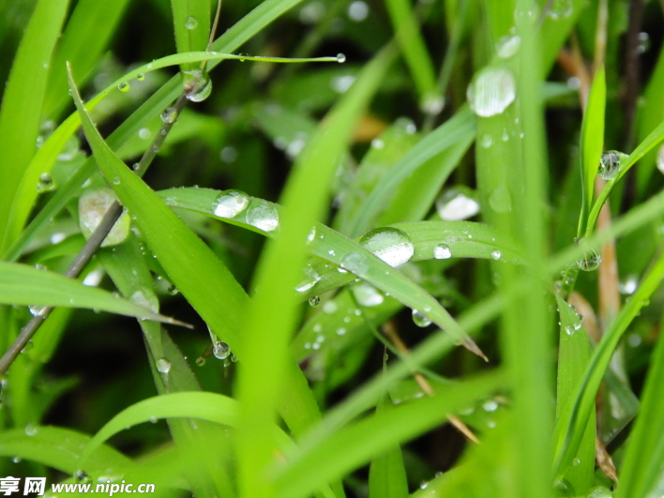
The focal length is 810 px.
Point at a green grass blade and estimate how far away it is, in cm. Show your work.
Location: (173, 245)
Edge pixels: (71, 85), (244, 354)
Size in the image = √((244 - 71)² + (354 - 85)²) = 320 px
True size ≈ 2.6 cm
Depth = focal length · true size / size in the image = 810 · 2.6 / 320 = 6.6 cm
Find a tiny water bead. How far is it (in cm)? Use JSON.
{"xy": [96, 214], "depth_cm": 7.8}
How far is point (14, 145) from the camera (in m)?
0.079
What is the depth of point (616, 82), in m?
0.103
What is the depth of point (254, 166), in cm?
11.3
